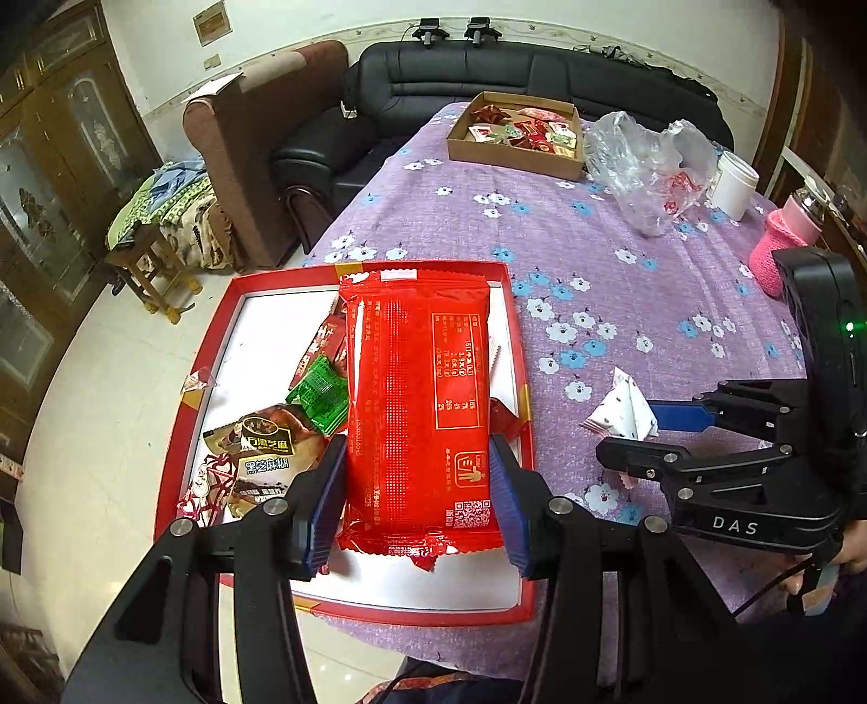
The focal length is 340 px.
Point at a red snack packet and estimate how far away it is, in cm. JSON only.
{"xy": [416, 340], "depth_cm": 12.1}
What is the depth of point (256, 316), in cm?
29.4
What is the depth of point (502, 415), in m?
0.203
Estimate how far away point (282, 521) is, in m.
0.070
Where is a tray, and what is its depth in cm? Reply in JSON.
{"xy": [251, 348], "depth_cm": 27.6}
